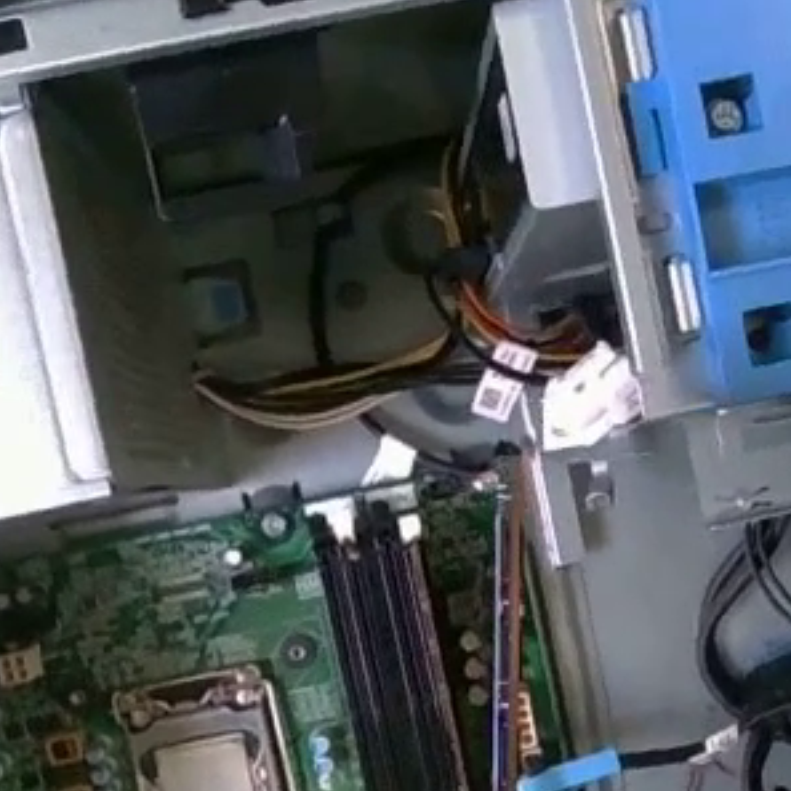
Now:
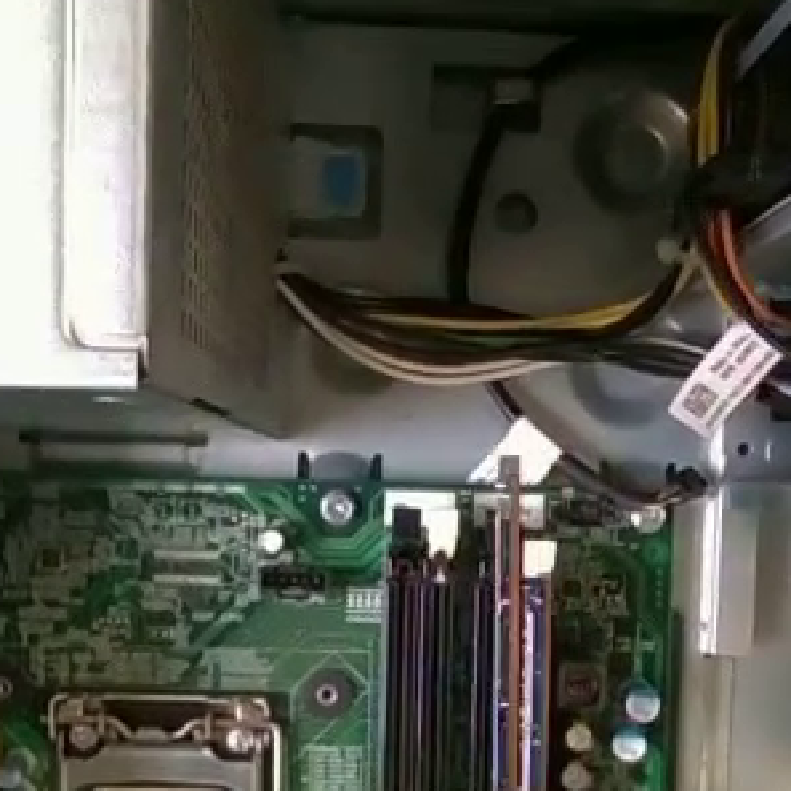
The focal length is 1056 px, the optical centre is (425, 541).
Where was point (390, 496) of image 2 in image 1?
[308, 508]
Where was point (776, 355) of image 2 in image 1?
[532, 357]
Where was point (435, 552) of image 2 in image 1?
[343, 539]
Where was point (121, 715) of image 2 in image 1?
[162, 697]
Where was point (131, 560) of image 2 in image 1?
[144, 591]
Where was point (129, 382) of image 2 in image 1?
[107, 493]
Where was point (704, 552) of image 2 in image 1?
[536, 497]
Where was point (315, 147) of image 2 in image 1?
[204, 282]
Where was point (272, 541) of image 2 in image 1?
[234, 557]
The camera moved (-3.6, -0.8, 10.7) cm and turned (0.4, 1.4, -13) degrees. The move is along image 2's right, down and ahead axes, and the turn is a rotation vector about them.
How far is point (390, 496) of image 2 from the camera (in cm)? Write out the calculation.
Match in image 1: (308, 508)
Lens distortion: small
Corrected for the turn = (308, 508) rotated by (-0.4, -1.4, 13) degrees = (292, 487)
Parallax in x = 292 − 390 = -98 px
Pixels from centre = 292 − 425 = -133 px
Depth = (focal length × move right − pixels from centre × move ahead) / parallax = (1056 × (-3.6) − (-133) × 10.7) / (-98) = (-3801.6 − (-1423.1)) / (-98) = -2378.5 / (-98) = 24.3 cm
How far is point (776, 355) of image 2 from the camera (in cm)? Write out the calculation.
Match in image 1: (532, 357)
Lens distortion: small
Corrected for the turn = (532, 357) rotated by (-0.4, -1.4, 13) degrees = (544, 391)
Parallax in x = 544 − 776 = -232 px
Pixels from centre = 544 − 425 = 119 px
Depth = (focal length × move right − pixels from centre × move ahead) / parallax = (1056 × (-3.6) − 119 × 10.7) / (-232) = (-3801.6 − 1273.3) / (-232) = -5074.9 / (-232) = 21.9 cm
